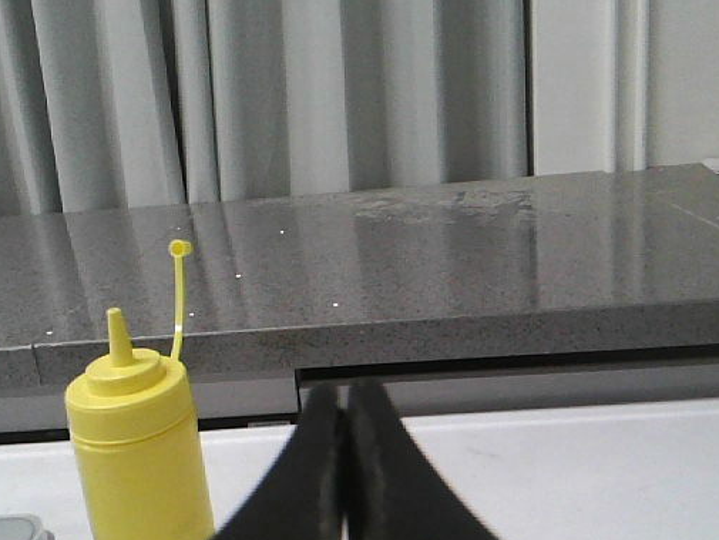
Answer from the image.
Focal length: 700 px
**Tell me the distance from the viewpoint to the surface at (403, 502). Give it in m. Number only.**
0.079

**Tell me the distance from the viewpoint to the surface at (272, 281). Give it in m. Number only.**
0.735

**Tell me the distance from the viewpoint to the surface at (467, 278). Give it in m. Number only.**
0.685

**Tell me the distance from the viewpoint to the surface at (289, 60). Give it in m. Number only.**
1.173

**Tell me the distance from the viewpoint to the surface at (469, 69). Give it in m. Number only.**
1.157

